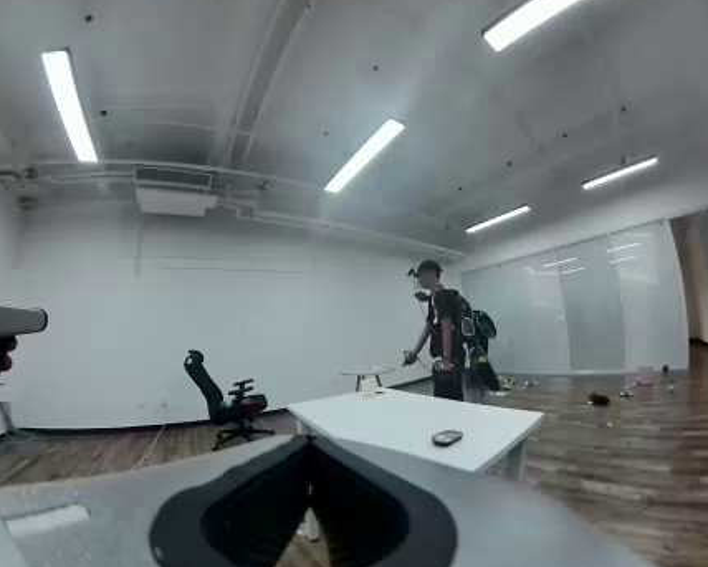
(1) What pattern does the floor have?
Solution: The floor has a wood-grain plank pattern.
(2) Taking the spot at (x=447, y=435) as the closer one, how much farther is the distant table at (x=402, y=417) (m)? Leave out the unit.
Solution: 0.22
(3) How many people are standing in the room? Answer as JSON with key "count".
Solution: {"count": 1}
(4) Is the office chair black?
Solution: Yes, the office chair is black.
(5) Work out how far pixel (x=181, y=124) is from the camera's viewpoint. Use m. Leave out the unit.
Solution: 1.93
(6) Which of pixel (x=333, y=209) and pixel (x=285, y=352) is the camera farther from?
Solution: pixel (x=333, y=209)
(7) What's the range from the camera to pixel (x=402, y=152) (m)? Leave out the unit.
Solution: 3.25
